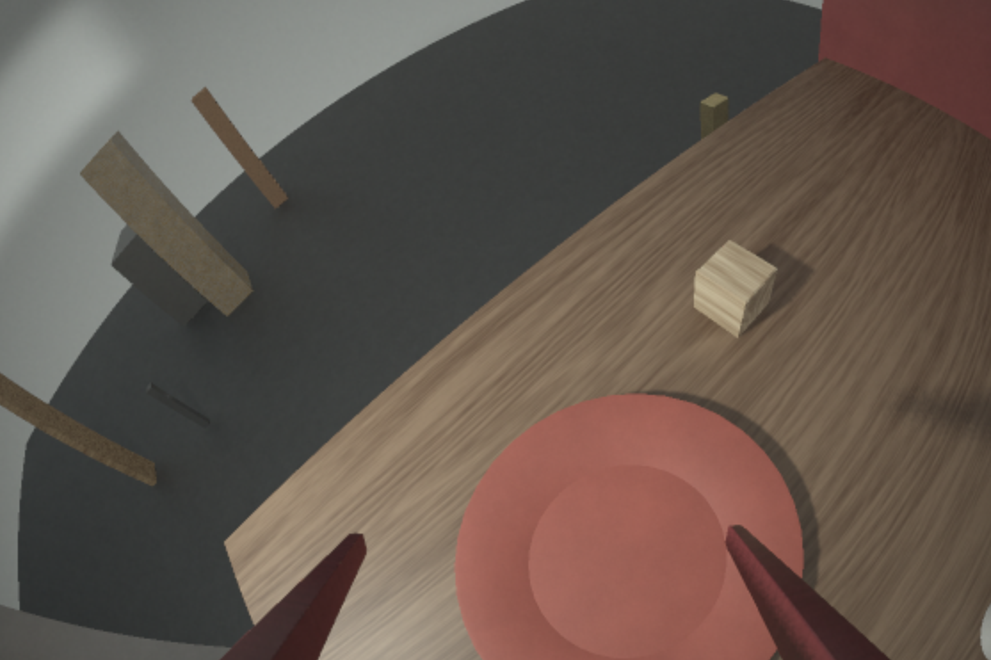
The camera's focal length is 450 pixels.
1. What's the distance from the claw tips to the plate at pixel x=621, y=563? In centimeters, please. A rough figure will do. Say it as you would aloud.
eighteen centimetres
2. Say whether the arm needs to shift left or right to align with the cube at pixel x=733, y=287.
right
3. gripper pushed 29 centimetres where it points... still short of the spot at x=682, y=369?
no
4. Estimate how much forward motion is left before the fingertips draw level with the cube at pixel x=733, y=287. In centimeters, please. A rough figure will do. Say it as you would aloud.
twenty centimetres
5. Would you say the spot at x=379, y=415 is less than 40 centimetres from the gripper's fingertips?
yes
